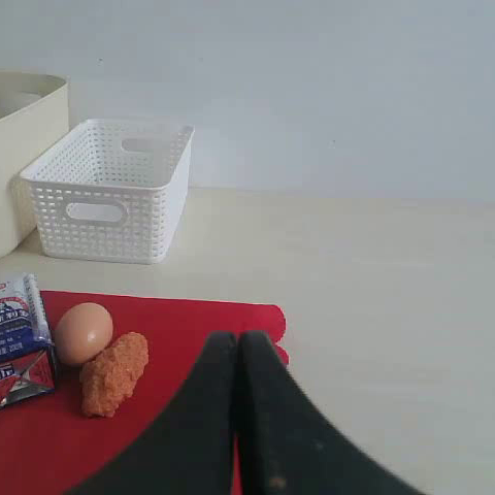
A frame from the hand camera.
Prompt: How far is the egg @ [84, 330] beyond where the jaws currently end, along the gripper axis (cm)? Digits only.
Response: 22.5

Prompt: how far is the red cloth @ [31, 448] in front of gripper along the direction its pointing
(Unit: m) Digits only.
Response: 0.156

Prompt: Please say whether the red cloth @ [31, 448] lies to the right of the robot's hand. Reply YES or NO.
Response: NO

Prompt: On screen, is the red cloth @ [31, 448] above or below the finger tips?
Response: below

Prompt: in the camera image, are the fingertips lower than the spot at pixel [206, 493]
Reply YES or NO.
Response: NO

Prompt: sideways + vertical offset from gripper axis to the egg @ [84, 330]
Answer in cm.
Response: left by 10.9, down by 12.8

